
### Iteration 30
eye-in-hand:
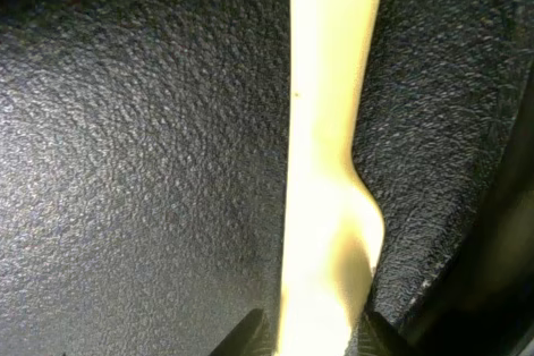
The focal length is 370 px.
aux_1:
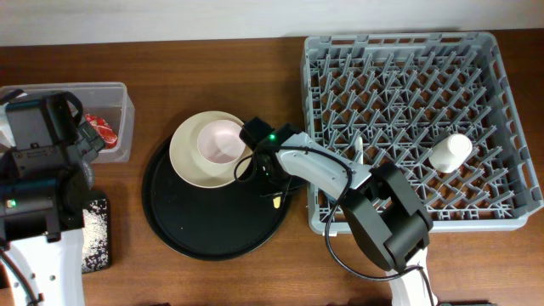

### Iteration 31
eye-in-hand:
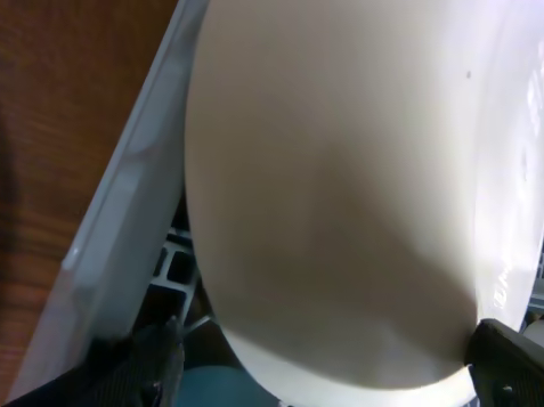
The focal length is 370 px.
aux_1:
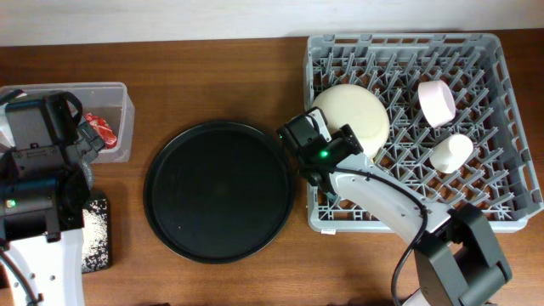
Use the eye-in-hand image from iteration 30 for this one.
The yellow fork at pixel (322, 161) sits 4.6 cm from the gripper's fingertips.
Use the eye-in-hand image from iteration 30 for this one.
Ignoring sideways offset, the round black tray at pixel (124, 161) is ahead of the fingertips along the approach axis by 0.8 cm.
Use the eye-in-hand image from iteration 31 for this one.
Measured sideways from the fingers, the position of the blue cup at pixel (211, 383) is 5.1 cm left.
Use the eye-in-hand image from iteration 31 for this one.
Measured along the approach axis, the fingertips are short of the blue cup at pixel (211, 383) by 4.2 cm.
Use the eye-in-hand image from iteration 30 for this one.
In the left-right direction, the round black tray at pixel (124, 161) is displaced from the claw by 4.4 cm left.
